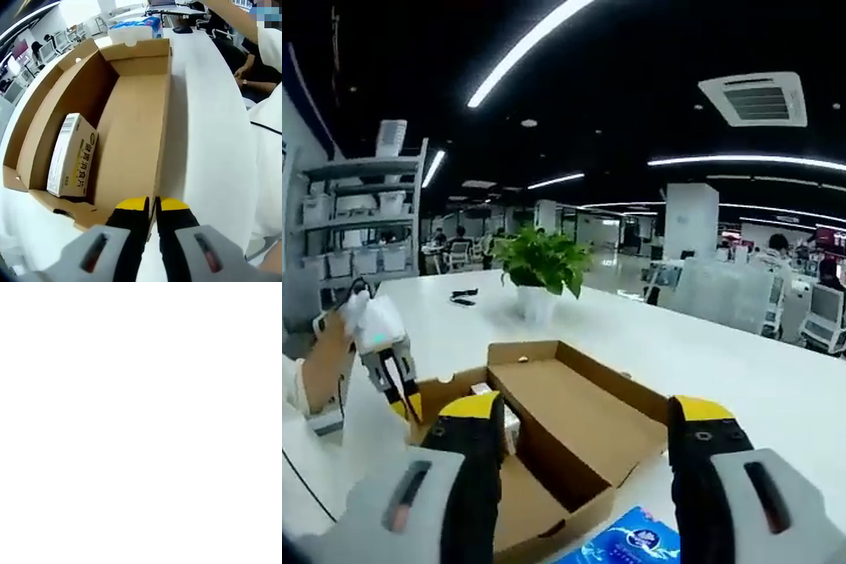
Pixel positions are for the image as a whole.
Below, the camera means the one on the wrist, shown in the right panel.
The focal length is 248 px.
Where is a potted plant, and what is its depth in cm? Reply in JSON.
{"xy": [541, 268], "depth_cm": 80.9}
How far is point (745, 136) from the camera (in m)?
2.11
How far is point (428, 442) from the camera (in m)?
0.06
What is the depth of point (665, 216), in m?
4.90
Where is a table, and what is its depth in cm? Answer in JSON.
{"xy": [746, 376], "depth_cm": 49.7}
